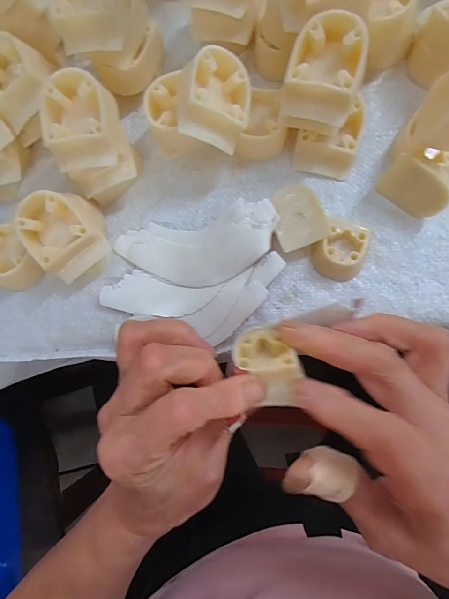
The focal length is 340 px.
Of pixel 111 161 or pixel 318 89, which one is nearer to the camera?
pixel 318 89

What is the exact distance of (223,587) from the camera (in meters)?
0.24

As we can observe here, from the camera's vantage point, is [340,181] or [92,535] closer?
[92,535]

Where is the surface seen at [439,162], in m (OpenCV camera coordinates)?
(0.151, -0.096, 0.241)

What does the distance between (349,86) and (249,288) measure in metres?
0.14

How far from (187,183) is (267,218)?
0.08 m

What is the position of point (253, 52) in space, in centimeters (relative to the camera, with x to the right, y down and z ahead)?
(2.4, -20.4, 28.4)

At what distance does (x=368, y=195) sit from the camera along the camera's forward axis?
0.868ft

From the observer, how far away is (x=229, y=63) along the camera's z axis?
0.24 metres

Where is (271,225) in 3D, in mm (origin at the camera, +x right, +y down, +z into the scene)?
(34, -53, 249)

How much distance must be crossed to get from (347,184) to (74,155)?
205 mm

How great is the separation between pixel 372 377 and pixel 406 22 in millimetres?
260

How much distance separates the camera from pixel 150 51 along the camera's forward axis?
26.9 centimetres

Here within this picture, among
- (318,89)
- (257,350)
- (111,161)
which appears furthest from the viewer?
(111,161)

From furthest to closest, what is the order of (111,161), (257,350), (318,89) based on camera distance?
(111,161)
(318,89)
(257,350)

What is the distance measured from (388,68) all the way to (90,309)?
307mm

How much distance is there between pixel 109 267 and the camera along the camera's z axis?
0.893 feet

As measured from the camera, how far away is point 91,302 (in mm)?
271

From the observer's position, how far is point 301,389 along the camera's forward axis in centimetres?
14.8

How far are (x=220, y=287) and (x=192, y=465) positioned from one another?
12.6cm

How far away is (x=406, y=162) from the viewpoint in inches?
9.12

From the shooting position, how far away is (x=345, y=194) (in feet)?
0.88

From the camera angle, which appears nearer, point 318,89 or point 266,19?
point 318,89
